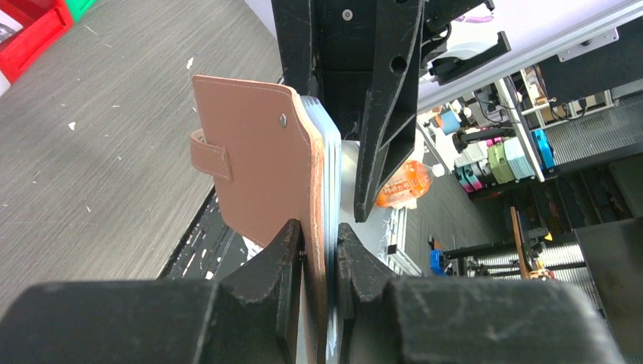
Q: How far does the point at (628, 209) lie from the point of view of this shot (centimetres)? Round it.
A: 407 centimetres, roughly.
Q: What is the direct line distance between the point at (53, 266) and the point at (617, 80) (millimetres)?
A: roughly 1128 millimetres
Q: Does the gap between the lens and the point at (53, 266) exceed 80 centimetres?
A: No
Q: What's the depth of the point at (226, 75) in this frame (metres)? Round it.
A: 0.63 metres or so.
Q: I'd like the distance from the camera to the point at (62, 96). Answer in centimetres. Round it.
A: That's 40 centimetres.
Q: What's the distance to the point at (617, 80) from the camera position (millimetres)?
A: Approximately 771 millimetres.
